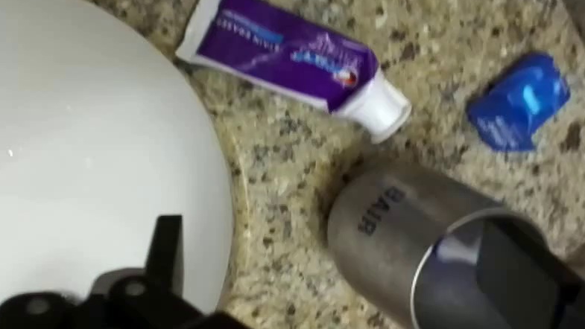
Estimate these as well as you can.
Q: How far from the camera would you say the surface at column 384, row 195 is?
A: Close to 301 millimetres.
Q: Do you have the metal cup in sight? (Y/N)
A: Y
